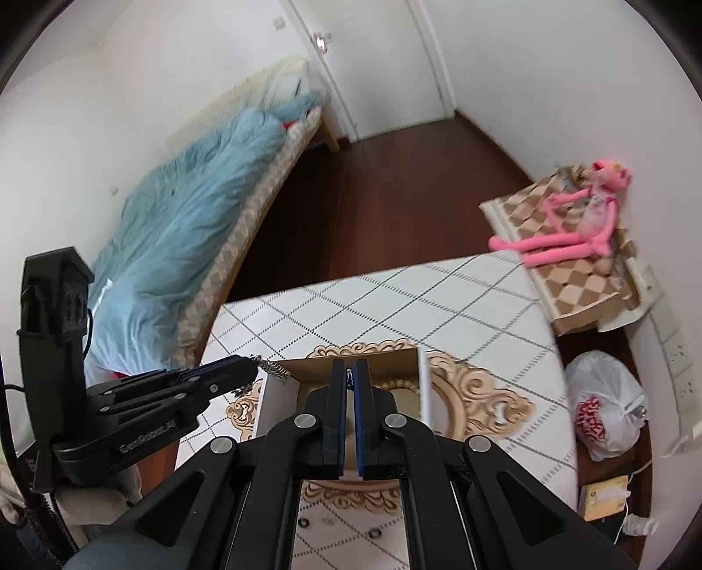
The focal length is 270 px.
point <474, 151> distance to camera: 1.37 m
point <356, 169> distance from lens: 1.70 m
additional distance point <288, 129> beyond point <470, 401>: 1.05 m
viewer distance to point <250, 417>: 0.35 m
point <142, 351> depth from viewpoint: 0.43 m
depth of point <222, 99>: 1.61 m
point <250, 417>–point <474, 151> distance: 1.75 m
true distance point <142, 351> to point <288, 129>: 1.39 m
